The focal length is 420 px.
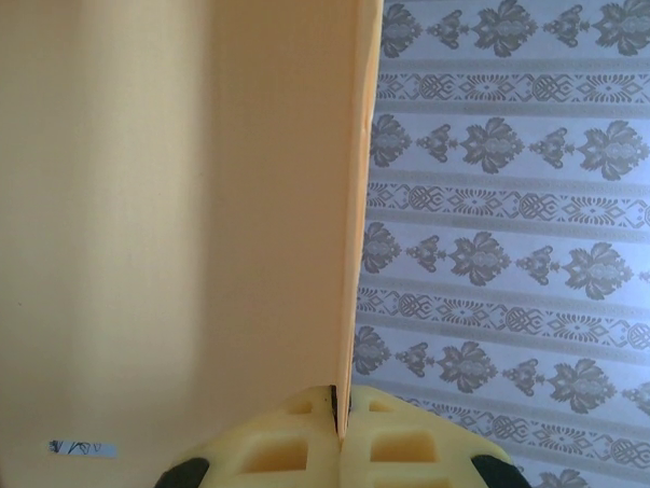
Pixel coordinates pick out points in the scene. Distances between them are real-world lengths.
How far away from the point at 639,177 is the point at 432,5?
32.3cm

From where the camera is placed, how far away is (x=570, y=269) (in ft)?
1.630

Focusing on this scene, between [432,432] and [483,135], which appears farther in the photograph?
[483,135]

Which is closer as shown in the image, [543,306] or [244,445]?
[244,445]

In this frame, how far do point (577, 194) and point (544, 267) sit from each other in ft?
0.310

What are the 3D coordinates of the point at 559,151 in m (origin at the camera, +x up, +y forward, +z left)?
(0.111, 0.494, -0.281)

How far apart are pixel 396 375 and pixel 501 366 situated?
0.135m

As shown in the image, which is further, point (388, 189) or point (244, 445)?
point (388, 189)

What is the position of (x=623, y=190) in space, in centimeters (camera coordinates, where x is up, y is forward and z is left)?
(6.3, 47.7, -34.7)

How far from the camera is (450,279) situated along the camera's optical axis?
537 mm

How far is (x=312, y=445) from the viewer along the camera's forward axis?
2.66 inches

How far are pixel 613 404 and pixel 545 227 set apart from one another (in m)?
0.226

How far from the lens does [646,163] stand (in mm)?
470

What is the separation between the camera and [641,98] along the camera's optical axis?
46.8 centimetres

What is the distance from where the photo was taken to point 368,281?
569mm

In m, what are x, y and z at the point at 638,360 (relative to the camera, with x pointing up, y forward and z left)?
(-0.137, 0.480, -0.368)

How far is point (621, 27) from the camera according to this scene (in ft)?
1.544

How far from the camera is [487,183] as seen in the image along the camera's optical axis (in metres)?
0.519

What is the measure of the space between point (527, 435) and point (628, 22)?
1.655 feet

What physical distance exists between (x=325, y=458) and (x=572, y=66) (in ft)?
1.865

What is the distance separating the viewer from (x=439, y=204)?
0.537 m
